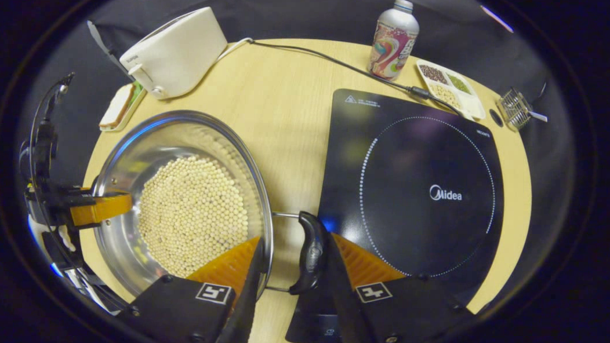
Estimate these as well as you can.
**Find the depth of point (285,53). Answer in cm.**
About 32.2cm.

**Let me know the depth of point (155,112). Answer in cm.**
It's roughly 27.4cm from the lens.

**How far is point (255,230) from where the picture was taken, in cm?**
Point (255,230) sits about 17.8cm away.

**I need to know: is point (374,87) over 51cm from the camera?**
No.

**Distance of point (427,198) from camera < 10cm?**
No.

